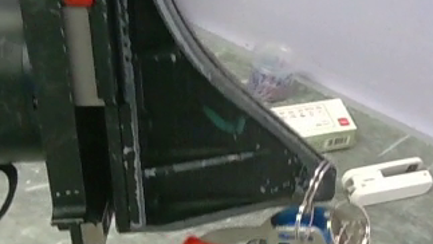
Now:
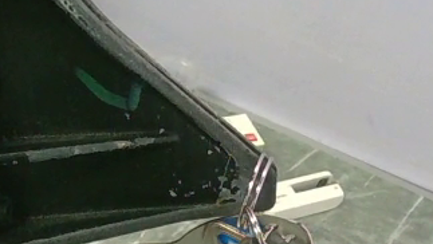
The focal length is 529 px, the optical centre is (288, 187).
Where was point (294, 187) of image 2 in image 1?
[383, 171]
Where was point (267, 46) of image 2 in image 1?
[364, 32]
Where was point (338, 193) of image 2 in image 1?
[427, 180]
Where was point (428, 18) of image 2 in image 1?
out of view
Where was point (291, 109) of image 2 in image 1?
[386, 94]
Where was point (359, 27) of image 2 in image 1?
out of view
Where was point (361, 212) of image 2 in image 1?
out of view
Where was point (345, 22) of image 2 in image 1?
out of view
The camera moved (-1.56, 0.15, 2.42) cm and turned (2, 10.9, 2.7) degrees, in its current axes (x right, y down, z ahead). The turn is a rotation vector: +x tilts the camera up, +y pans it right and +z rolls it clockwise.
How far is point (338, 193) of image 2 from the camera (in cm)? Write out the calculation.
Match in image 1: (427, 180)
Lens distortion: small
With the camera's turn undone = (427, 180) rotated by (-2, -10.9, -2.7) degrees = (323, 194)
Parallax in x = 323 − 338 = -15 px
Pixels from centre = 323 − 288 = 35 px
Depth = (focal length × move right − pixels from centre × move ahead) / parallax = (529 × (-1.56) − 35 × 2.42) / (-15) = (-825.24 − 84.7) / (-15) = -909.94 / (-15) = 60.7 cm
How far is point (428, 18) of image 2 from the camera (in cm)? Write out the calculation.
Match in image 1: out of view, so can't triangulate
Depth ≈ 56.8 cm
